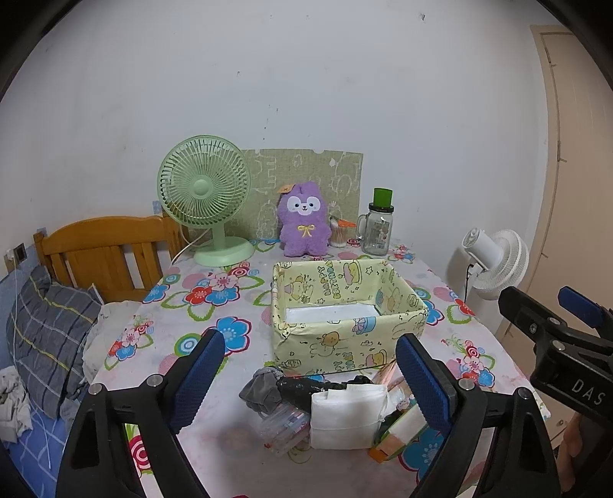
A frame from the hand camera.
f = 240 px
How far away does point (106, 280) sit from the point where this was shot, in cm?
About 69.3 centimeters from the camera.
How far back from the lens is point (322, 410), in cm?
Around 17.6 centimeters.
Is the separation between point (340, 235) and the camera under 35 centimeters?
No
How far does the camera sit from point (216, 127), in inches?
Roughly 22.3 inches from the viewpoint.
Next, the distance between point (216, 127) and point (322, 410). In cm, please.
It's about 71.9 centimeters.
